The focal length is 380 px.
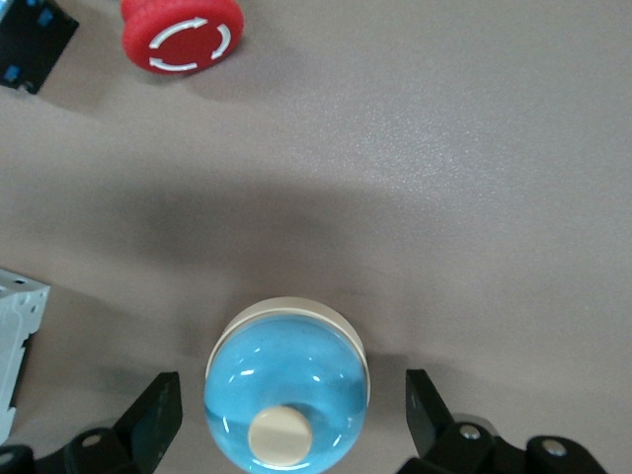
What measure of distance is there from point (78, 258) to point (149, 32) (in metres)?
0.09

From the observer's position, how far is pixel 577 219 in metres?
0.15

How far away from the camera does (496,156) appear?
144mm

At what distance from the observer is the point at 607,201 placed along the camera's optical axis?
0.479ft

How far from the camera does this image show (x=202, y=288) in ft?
0.50

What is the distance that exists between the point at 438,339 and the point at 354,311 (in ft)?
0.12

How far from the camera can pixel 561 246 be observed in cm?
14.8

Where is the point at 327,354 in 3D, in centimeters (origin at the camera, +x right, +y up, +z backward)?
(0.3, -3.8, -12.5)

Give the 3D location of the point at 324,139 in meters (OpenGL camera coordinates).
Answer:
(0.002, 0.037, -0.144)

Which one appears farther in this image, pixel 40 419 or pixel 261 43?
pixel 40 419

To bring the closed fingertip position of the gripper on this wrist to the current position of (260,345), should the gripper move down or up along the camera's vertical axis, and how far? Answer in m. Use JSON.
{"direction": "up", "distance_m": 0.025}

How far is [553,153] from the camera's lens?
14.4cm

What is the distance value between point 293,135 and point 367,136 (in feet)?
0.09

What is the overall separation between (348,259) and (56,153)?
0.12 meters

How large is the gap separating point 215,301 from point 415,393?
8.3cm

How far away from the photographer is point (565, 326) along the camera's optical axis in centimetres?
15.3

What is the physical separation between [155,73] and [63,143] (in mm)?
47

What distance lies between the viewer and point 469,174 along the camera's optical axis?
14.5 cm

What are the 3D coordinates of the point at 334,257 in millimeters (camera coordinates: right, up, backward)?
(6, -7, -150)

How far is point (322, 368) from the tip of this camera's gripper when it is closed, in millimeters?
47

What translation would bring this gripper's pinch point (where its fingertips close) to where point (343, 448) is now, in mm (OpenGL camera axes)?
(19, -10, 38)

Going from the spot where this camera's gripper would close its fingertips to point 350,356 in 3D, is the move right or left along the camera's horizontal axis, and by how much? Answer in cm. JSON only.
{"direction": "right", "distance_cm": 2.2}

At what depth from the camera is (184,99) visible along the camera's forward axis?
14.2 cm
